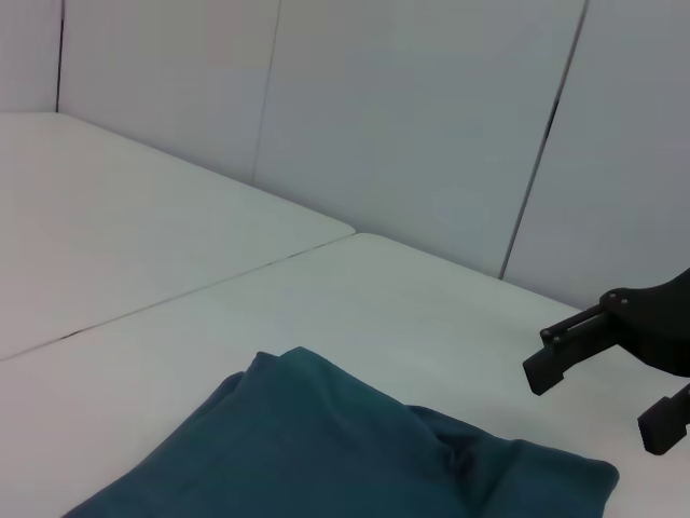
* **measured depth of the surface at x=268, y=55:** 90.4 cm
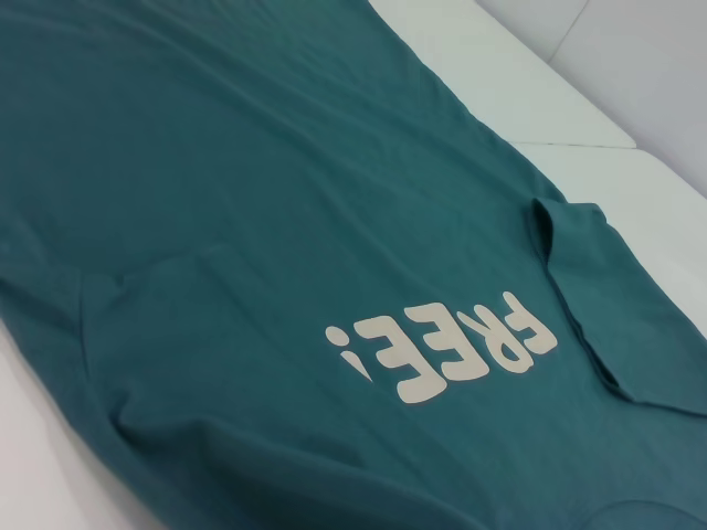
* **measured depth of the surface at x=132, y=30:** 47.9 cm
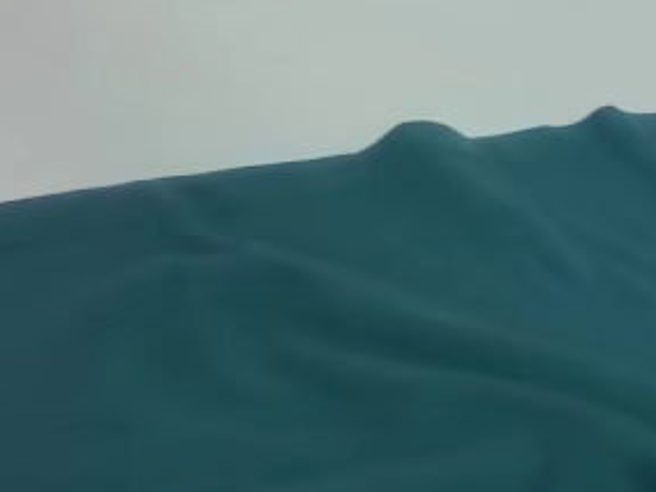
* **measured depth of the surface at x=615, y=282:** 48.9 cm
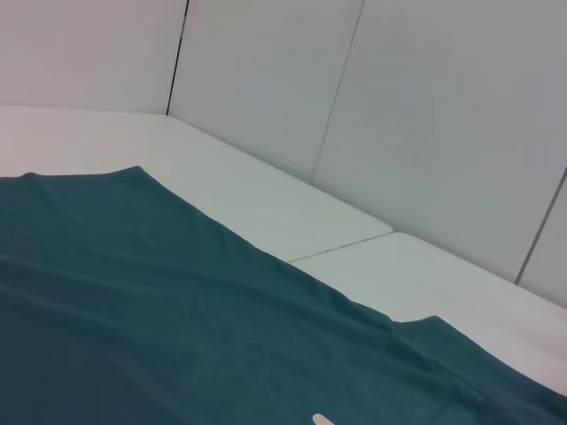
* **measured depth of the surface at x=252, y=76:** 103.9 cm
